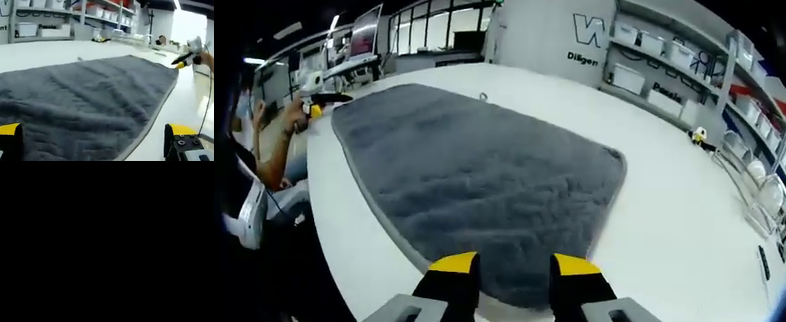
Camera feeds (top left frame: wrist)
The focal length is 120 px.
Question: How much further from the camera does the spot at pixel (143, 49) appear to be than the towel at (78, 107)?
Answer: 1029 millimeters

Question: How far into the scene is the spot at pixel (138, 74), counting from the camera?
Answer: 395 millimeters

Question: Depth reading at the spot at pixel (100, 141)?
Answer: 134 millimeters

